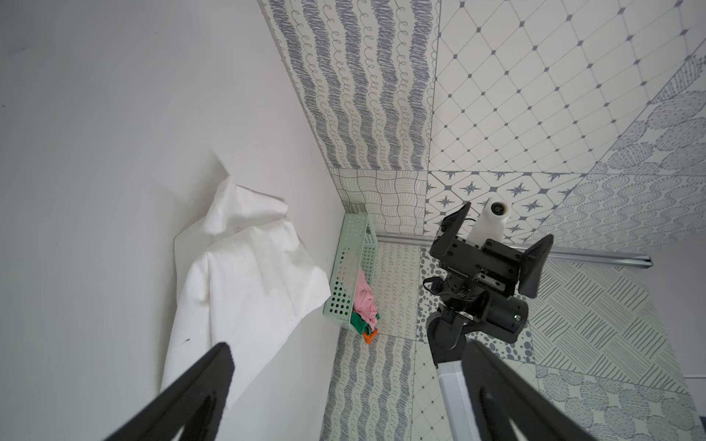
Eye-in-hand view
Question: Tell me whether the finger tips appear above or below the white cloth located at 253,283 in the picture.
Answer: below

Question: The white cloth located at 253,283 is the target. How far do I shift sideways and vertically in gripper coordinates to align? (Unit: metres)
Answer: left by 0.119 m, then down by 0.125 m

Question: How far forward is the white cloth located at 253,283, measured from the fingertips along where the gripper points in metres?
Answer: 0.179 m

